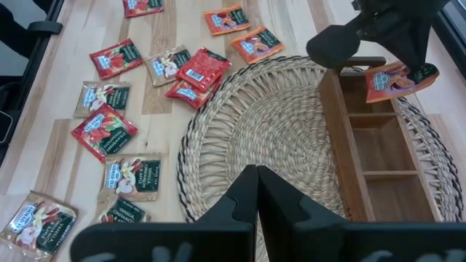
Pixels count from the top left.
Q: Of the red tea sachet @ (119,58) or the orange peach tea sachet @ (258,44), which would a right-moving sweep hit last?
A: the orange peach tea sachet
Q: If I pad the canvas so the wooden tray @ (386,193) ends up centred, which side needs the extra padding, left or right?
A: right
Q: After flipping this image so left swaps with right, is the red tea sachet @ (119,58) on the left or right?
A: right
